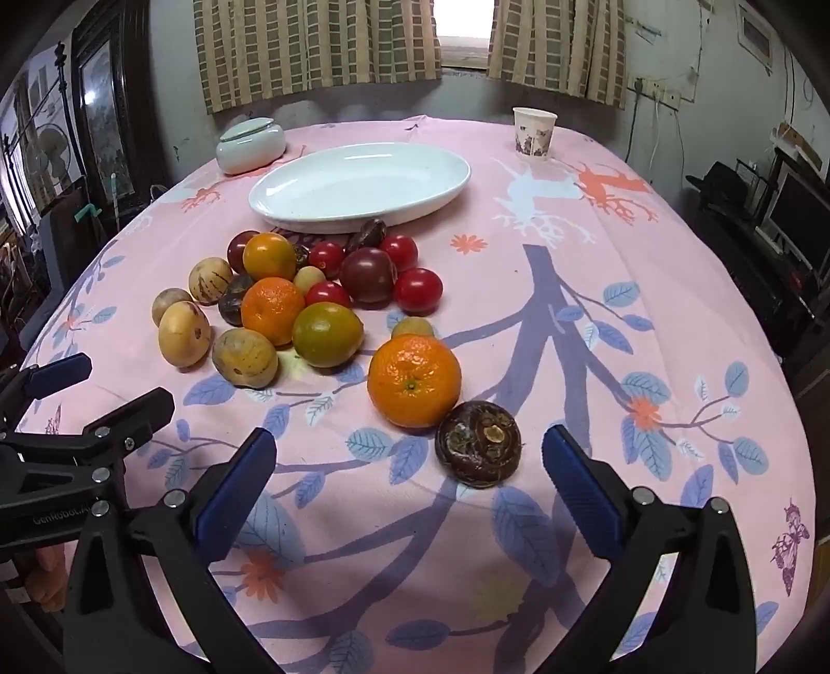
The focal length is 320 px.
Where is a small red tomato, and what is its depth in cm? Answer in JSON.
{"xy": [419, 289], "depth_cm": 20.7}
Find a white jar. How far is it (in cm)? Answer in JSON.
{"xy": [252, 143], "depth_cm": 43.6}
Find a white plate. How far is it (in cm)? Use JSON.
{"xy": [332, 190], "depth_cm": 35.7}
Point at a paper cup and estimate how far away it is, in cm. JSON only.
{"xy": [534, 125], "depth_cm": 38.2}
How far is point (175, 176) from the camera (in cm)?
112.9
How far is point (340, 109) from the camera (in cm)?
94.2
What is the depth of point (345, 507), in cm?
13.7
